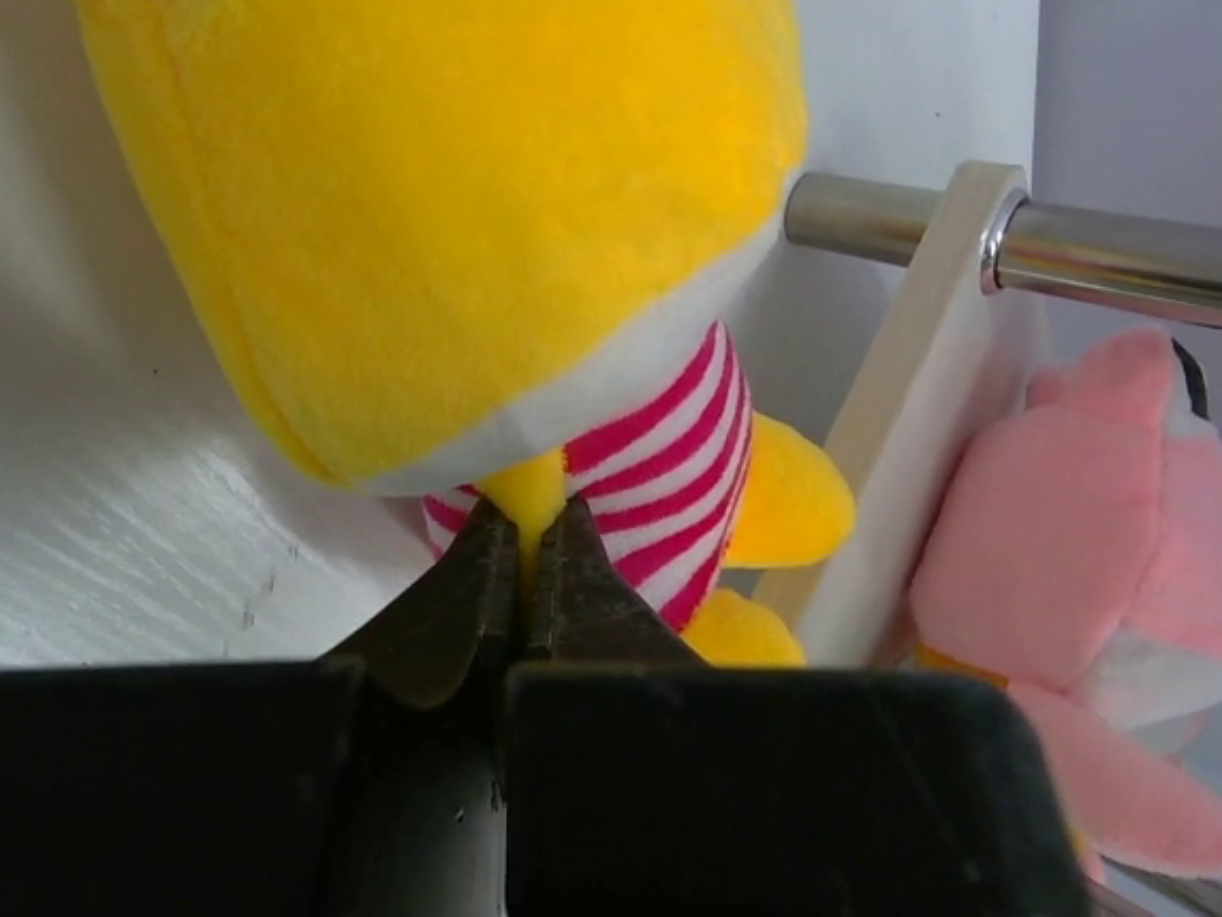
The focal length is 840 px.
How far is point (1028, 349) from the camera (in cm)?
29.3
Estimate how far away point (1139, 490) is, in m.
0.22
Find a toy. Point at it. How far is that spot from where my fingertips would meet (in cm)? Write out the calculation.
Where the fingertips would meet: at (537, 507), depth ≈ 14.9 cm
Toy: at (1079, 576), depth ≈ 22.3 cm
Forward = object depth - fingertip depth = 22.3 - 14.9 = 7.4 cm
Right of the fingertips ≈ 14.3 cm
Down from the fingertips ≈ 2.7 cm
Straight-line distance = √(forward² + right² + down²) = √(7.4² + 14.3² + 2.7²) = 16.3 cm
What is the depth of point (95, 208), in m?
0.13
